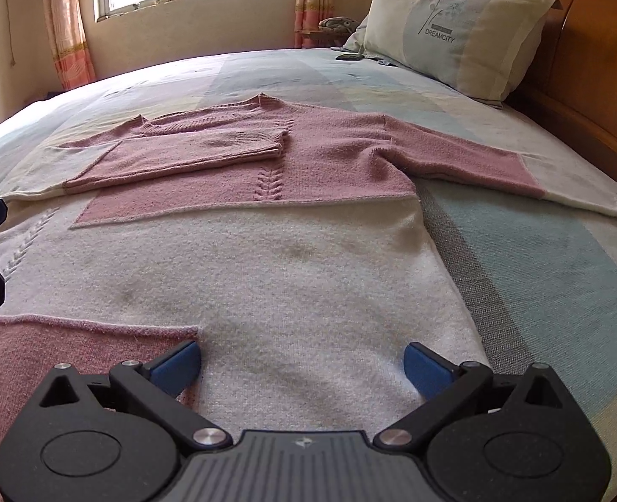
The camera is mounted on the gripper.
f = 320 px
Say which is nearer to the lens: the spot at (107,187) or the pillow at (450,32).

spot at (107,187)

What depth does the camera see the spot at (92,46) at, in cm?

166.8

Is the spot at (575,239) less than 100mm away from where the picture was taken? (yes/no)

no

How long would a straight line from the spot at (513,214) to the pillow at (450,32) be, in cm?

62.2

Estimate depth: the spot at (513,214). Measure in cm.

24.7

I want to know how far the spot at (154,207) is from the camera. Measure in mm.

232

